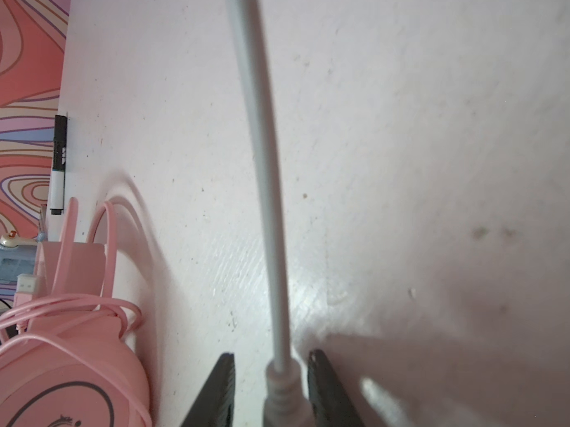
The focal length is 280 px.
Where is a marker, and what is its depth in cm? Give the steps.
Position in the image: (60, 121)
Endpoints: (55, 214), (60, 115)
Size in the image = √((60 - 55)² + (214 - 115)²) = 99 px
True size ≈ 14.6 cm
Distance = focal length × true size / size in the image = 280 × 14.6 / 99 = 41.3 cm
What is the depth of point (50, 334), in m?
0.15
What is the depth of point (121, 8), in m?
0.26
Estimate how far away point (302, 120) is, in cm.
10.5
